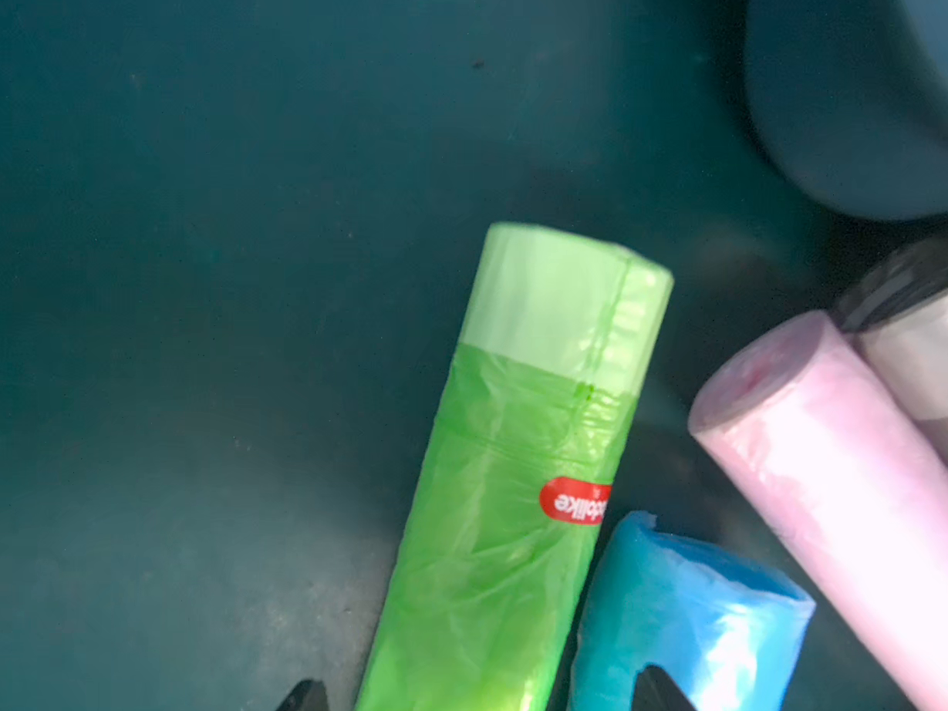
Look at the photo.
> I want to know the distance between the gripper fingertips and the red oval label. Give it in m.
0.037 m away.
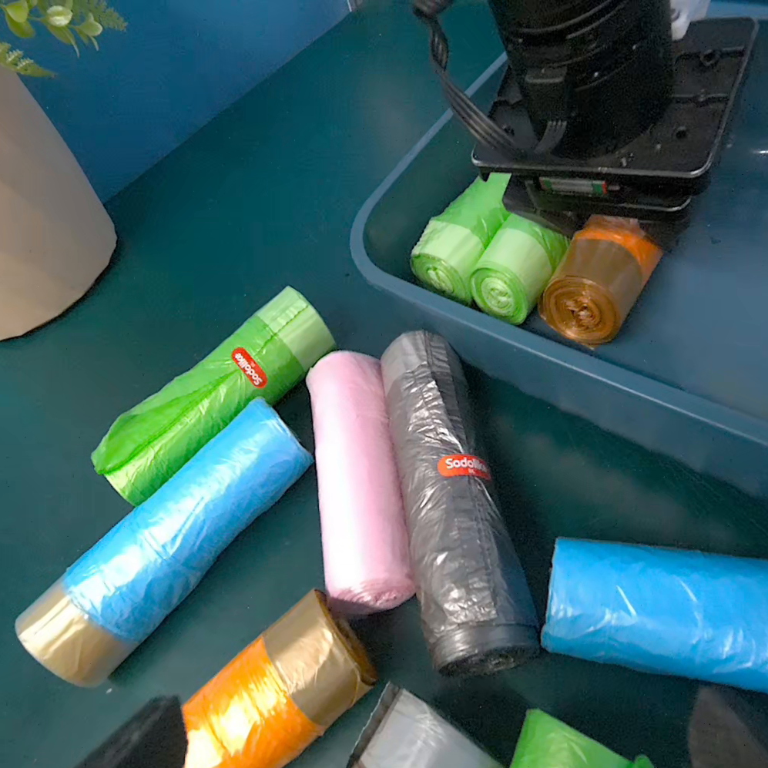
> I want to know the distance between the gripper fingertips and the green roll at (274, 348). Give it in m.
0.258 m away.
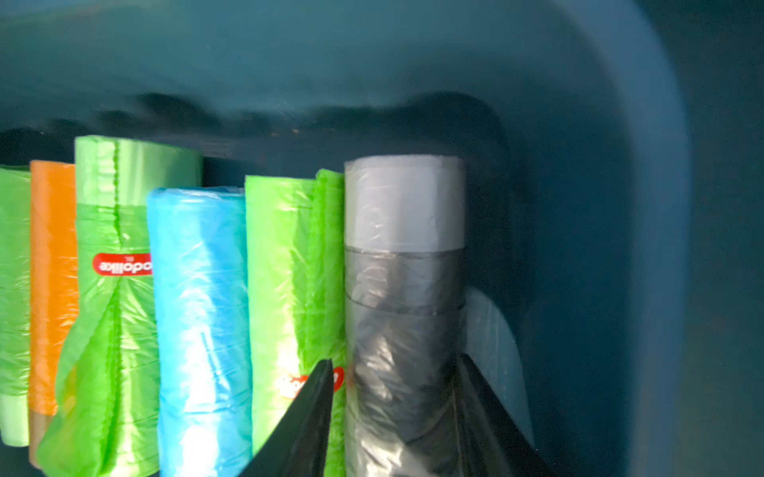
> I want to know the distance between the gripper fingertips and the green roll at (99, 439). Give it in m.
0.128 m away.
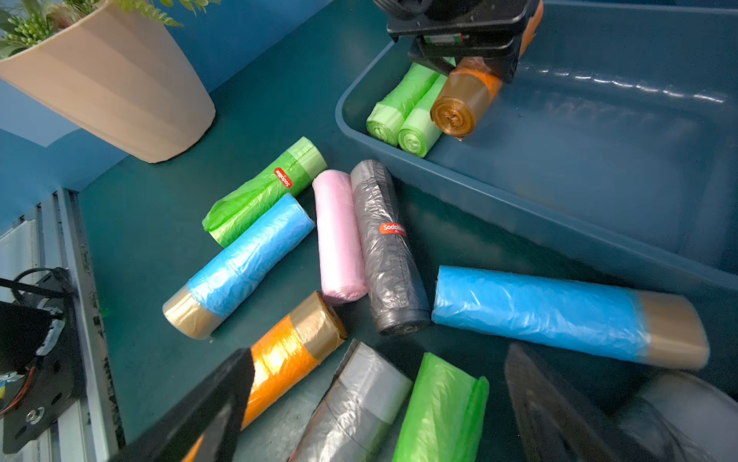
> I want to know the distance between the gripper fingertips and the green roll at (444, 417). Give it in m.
0.097 m away.
